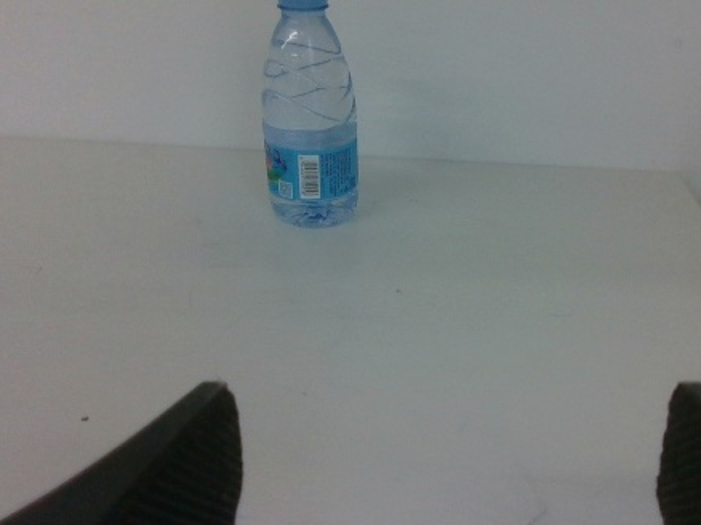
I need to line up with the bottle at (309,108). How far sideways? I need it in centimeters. left: 8.0 cm
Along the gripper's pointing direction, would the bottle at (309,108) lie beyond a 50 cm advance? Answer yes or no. no
